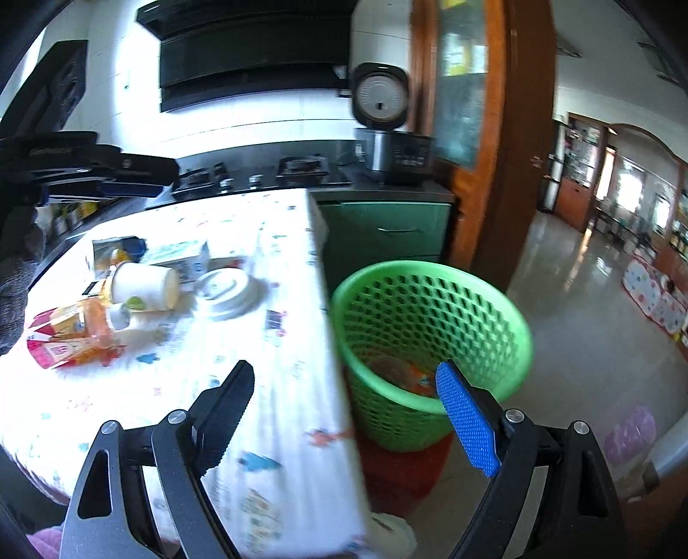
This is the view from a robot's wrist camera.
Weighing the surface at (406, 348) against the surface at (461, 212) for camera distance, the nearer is the surface at (406, 348).
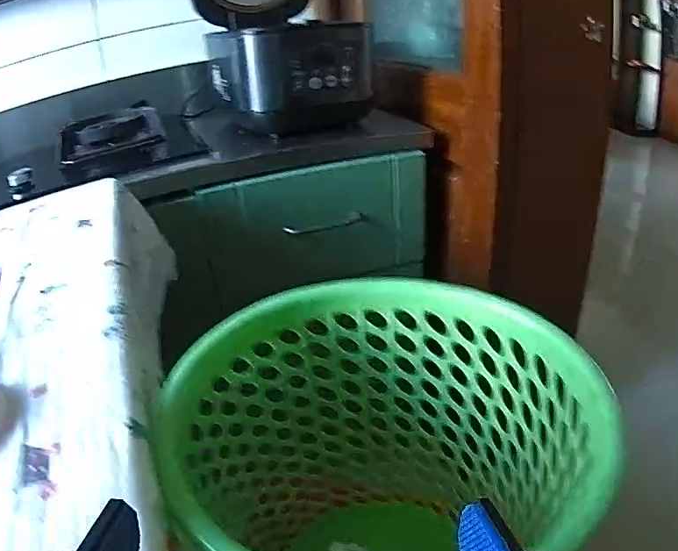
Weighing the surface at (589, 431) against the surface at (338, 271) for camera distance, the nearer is the surface at (589, 431).
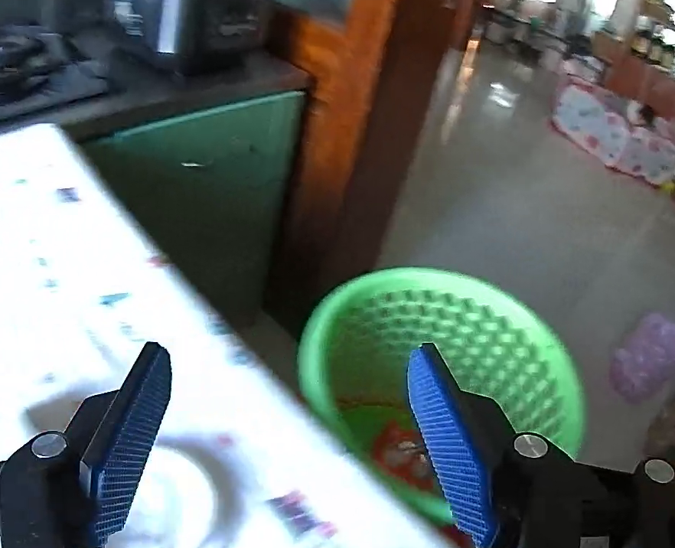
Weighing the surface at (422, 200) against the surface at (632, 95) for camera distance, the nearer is the surface at (422, 200).
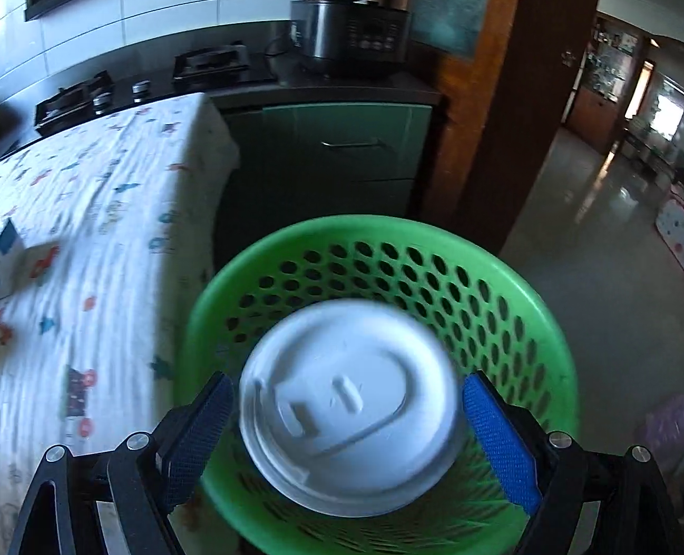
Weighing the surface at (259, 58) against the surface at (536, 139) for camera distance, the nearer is the surface at (536, 139).
